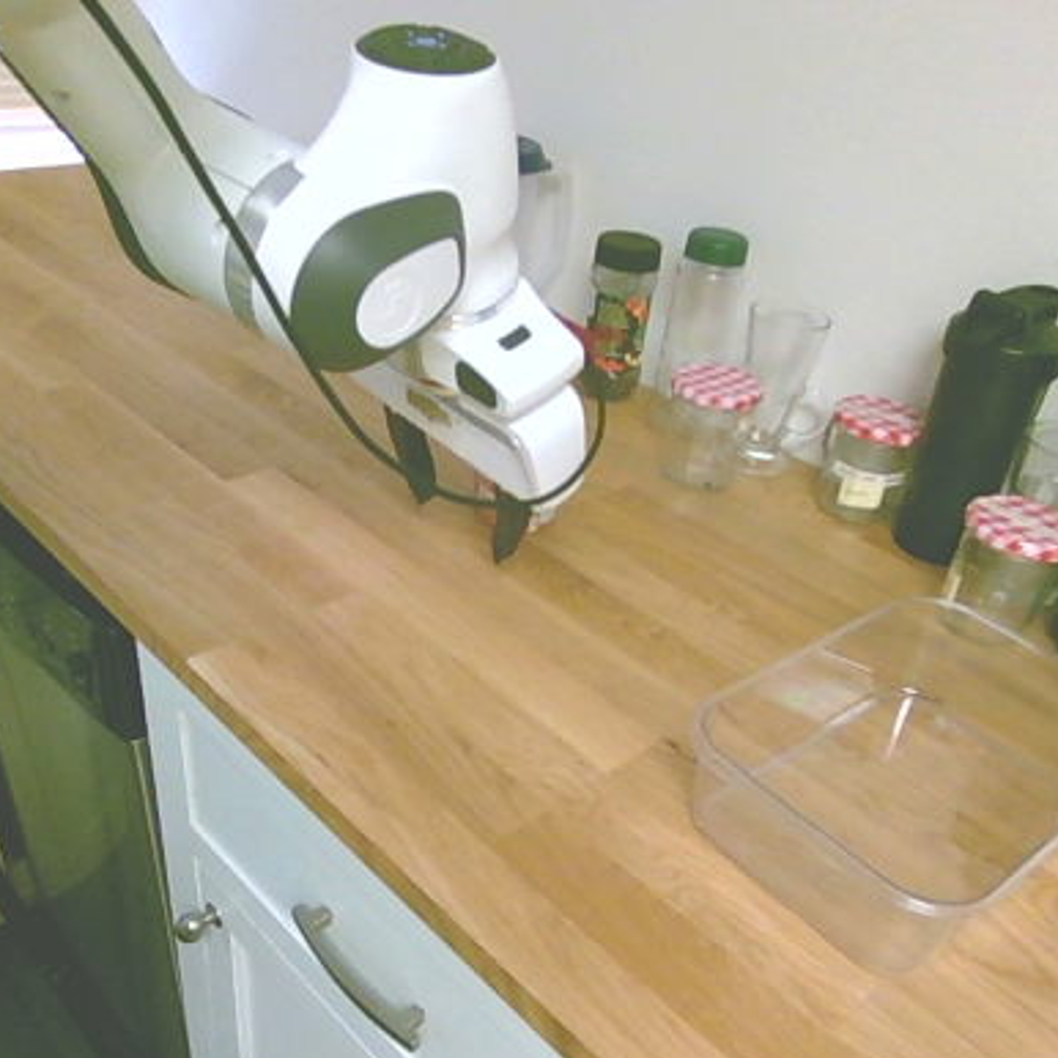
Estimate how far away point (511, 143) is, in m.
0.537
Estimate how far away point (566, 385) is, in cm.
61.1
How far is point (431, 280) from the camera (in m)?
0.522
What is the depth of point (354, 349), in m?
0.516
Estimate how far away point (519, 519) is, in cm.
72.3
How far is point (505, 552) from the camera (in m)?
0.747
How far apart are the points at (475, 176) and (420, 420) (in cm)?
19.7
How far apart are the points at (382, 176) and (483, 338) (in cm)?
12.3
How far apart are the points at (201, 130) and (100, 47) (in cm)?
6.5
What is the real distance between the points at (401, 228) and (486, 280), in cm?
9.6
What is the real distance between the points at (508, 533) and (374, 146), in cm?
28.6
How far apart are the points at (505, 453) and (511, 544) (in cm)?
10.5
